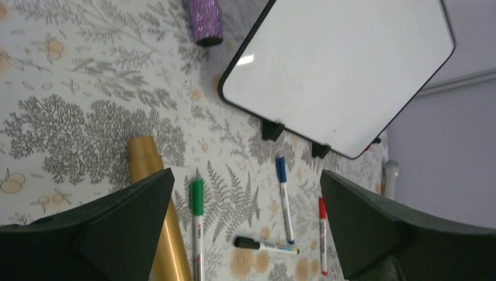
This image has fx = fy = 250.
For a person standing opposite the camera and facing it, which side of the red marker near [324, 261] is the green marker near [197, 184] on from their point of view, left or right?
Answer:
right
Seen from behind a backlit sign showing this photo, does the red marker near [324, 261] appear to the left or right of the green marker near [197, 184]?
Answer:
left
